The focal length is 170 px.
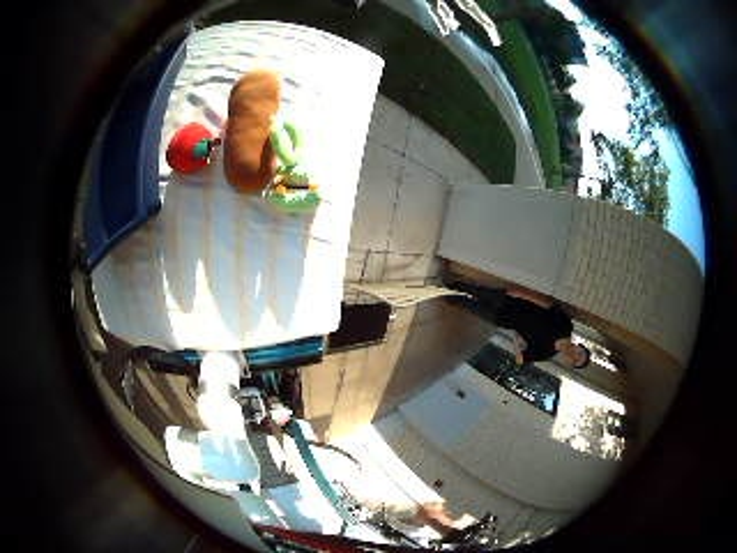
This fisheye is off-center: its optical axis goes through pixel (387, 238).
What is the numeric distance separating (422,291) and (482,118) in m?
2.622

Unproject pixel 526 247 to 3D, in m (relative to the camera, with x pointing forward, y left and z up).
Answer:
(1.130, -1.127, 0.063)

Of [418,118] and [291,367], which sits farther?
[418,118]

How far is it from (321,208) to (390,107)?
131.8 cm

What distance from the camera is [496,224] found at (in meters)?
1.332

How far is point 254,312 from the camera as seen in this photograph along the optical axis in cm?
28.5

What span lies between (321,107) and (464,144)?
198.8 centimetres

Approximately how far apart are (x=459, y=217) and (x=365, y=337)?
1.391 metres

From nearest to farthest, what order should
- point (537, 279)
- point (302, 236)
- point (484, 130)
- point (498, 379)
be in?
point (302, 236) < point (537, 279) < point (484, 130) < point (498, 379)

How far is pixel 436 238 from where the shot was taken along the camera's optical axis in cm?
175.2

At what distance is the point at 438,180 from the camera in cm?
157.1

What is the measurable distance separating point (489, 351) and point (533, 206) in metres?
4.939

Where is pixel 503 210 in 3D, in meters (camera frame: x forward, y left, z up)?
(1.275, -1.018, 0.383)

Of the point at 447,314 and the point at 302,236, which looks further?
the point at 447,314

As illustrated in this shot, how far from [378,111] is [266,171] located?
1278 millimetres

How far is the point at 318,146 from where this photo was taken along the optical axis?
28.6cm

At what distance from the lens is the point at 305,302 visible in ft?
1.144

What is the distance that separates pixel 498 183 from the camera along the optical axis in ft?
7.818

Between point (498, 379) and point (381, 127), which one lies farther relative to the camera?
point (498, 379)

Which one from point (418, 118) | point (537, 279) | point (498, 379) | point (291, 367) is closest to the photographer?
point (291, 367)

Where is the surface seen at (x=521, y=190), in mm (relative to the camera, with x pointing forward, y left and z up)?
(1125, -1125, 537)

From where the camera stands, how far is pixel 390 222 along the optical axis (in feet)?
4.476

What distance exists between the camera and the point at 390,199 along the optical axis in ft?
4.292
